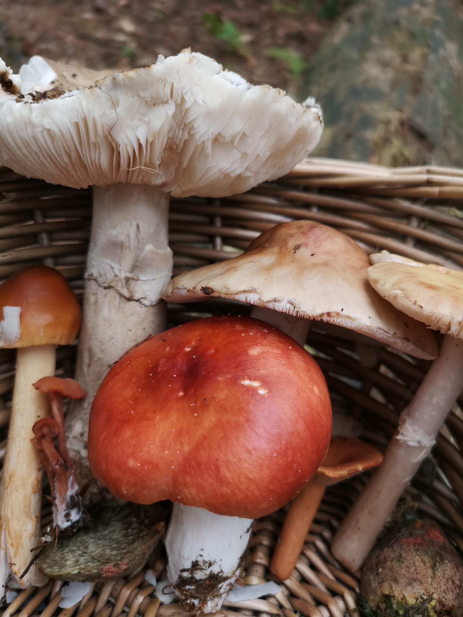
**depth of the brown mushroom stem near 118,290
Use inches. Answer in a sentence.**
The distance from the camera to the brown mushroom stem near 118,290 is 9.0 inches.

**depth of the red mushroom cap near 212,419
Use inches. Answer in a sentence.**
The distance from the camera to the red mushroom cap near 212,419 is 6.8 inches.

**depth of the spot at pixel 429,429
Use inches. Answer in a sentence.**
The distance from the camera to the spot at pixel 429,429 is 8.3 inches.

**depth of the beige mushroom cap near 307,284
Use inches. Answer in a sentence.**
The distance from the camera to the beige mushroom cap near 307,284 is 7.5 inches.

